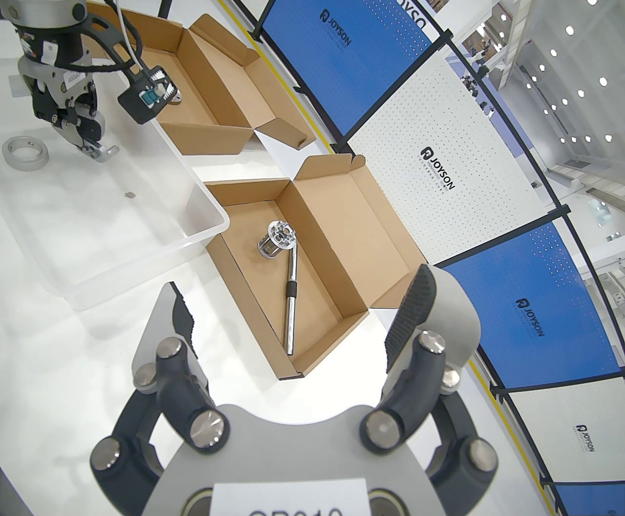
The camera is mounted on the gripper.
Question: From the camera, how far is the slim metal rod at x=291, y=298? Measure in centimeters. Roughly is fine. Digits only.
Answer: 41

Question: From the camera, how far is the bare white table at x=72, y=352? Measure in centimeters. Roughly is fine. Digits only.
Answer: 23

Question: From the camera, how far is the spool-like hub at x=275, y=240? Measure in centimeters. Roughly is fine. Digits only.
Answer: 41

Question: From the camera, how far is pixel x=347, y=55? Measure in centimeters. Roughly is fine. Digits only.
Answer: 175

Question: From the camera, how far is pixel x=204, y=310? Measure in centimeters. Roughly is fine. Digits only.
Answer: 33

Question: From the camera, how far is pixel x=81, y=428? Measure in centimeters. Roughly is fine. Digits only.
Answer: 21

